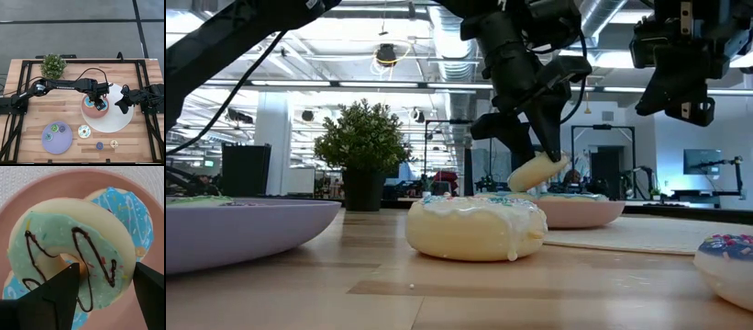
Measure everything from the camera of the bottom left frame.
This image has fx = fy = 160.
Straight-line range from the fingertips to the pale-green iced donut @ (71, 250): 1.3 inches.
